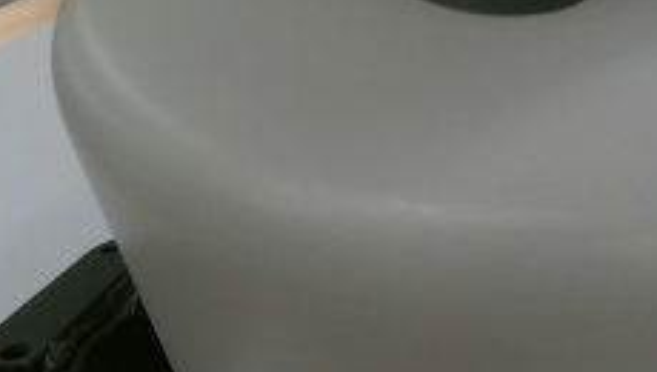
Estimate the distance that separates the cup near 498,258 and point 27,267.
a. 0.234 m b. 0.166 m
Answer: a
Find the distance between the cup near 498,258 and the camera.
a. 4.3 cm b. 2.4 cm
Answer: a
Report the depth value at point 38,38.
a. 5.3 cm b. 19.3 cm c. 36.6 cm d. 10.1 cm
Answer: c
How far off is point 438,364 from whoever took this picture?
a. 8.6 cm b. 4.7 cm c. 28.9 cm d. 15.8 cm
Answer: b
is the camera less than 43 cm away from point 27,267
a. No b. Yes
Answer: b
